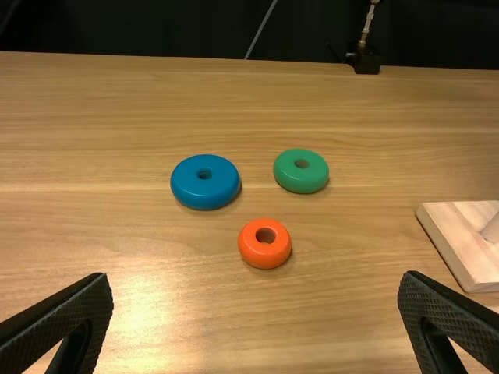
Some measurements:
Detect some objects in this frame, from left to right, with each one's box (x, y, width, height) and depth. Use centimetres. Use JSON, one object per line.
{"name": "blue ring", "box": [170, 154, 70, 56], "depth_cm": 28.6}
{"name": "orange ring", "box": [238, 218, 54, 51], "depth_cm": 23.8}
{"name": "green ring", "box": [274, 149, 55, 45], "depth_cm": 30.8}
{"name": "wooden base with peg", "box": [416, 201, 83, 91], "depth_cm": 25.9}

